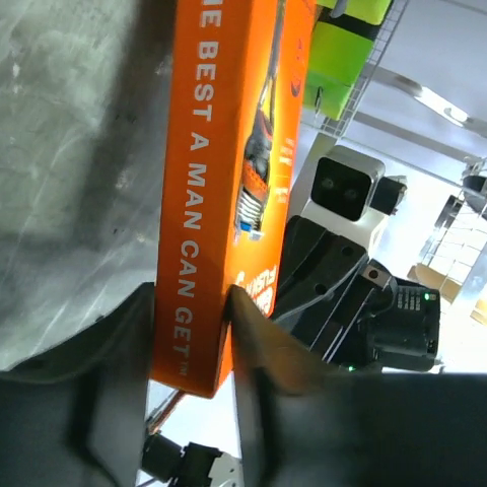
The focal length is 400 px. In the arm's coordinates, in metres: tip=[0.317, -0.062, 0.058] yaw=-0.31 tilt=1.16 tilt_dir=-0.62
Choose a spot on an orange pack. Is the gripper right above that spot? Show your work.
Orange pack: at (241, 50)
Where the gripper would land: (77, 239)
Offset right in the image ~ 0.056 m
Offset up in the image ~ 0.062 m
Image right, in the arm's axes = (cos(yaw), sin(yaw)) = (cos(-0.31), sin(-0.31)) = (0.952, -0.305)
Image up, in the arm's axes = (-sin(yaw), cos(yaw)) = (0.305, 0.952)
Move = offset right * image right + offset up * image up = 0.056 * (0.952, -0.305) + 0.062 * (0.305, 0.952) = (0.072, 0.042) m
New position = tip + move = (0.317, -0.062) + (0.072, 0.042) = (0.389, -0.020) m
Distance to move = sqrt(0.072**2 + 0.042**2) = 0.083 m
Lined up (within 0.02 m)? 0.083 >= 0.02, so no
